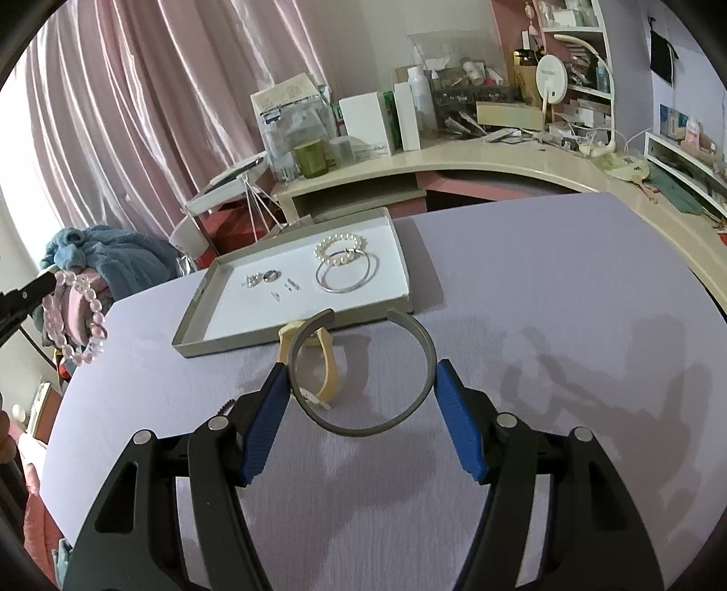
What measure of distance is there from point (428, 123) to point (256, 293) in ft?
2.573

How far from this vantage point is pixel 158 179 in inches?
34.00

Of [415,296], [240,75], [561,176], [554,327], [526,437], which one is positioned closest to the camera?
[526,437]

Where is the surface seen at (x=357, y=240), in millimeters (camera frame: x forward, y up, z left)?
(377, 75, 7)

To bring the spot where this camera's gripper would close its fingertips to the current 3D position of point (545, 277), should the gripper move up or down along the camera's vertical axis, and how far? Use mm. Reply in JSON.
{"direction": "up", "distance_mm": 56}

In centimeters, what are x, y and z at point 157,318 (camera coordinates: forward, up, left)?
(40.2, -4.1, 36.5)

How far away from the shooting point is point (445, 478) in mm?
156

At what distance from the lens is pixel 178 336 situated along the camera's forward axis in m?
0.306

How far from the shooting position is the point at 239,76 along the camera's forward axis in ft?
2.366

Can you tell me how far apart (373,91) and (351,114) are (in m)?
0.348

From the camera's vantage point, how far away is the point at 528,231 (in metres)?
0.316

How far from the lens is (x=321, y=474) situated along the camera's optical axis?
179 millimetres

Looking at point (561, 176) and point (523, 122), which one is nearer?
point (561, 176)

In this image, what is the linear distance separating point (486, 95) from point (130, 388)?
119.6cm

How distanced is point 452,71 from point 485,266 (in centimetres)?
82.8

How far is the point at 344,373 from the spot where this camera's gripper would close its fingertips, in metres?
0.119

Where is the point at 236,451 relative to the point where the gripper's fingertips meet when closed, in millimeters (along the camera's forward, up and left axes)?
(-65, -8, 37)

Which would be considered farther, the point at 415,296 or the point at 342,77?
the point at 342,77

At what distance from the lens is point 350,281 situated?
12.98 inches

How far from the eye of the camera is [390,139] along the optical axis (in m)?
0.680

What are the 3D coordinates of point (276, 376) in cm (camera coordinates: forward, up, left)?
(10.2, -3.1, 3.4)

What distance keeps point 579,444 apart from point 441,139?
868 mm

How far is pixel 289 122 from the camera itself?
0.636 metres

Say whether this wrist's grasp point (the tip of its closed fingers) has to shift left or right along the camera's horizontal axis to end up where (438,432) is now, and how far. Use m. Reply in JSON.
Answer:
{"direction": "right", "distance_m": 0.054}

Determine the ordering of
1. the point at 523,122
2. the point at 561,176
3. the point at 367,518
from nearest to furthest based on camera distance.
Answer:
the point at 367,518, the point at 561,176, the point at 523,122

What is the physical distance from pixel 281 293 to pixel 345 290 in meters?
0.090
